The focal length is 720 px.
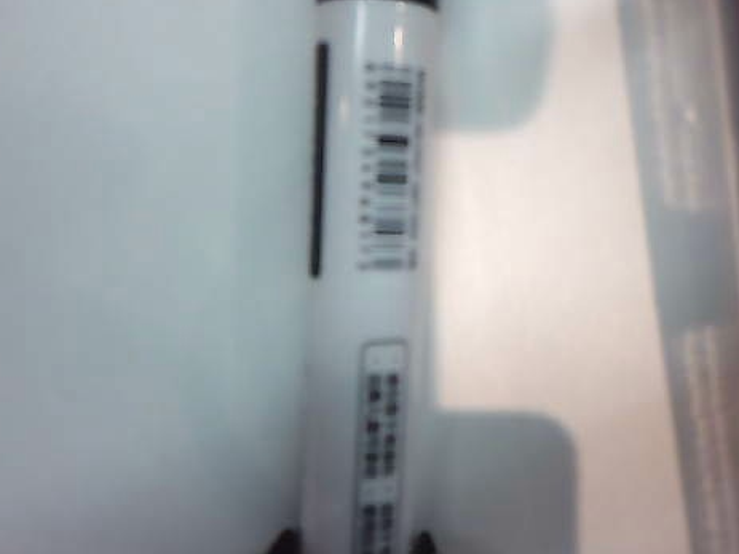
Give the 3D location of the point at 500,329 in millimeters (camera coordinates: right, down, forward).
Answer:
(18, 7, 99)

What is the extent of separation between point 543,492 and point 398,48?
2.51 inches

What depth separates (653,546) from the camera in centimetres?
10.1

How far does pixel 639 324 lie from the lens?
97mm

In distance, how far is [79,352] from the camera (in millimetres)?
104

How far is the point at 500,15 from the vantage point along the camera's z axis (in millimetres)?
93

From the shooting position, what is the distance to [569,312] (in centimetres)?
9.8

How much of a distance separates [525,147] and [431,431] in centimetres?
4.1

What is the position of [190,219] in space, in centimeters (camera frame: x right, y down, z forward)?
(-2.4, -0.8, 10.0)

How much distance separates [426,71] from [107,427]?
0.066 metres

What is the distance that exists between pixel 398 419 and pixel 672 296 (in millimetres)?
41

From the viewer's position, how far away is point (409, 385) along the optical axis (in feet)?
0.284

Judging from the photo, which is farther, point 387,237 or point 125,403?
point 125,403

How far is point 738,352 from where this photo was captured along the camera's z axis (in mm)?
95

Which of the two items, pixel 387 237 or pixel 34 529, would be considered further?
pixel 34 529

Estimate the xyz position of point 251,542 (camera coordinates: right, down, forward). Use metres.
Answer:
(-0.017, 0.038, 0.106)

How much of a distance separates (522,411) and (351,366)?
0.098 feet

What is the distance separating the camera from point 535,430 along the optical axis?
10.1cm

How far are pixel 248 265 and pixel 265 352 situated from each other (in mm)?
12

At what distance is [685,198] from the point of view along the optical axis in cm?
9.3
